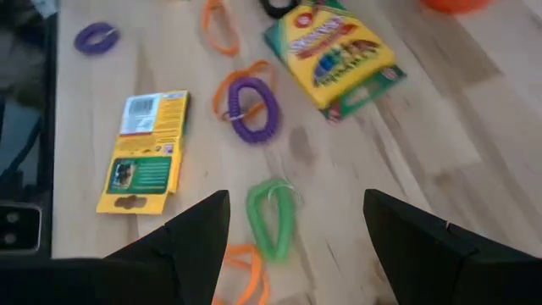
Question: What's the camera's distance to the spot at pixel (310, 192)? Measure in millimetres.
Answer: 206 mm

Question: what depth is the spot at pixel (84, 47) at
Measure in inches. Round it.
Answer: 13 in

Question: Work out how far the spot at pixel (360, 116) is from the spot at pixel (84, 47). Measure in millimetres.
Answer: 342 mm

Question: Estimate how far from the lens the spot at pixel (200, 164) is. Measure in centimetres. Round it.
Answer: 24 cm

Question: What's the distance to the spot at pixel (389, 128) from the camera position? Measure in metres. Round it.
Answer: 0.20 m

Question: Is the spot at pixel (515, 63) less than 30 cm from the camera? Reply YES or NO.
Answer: YES

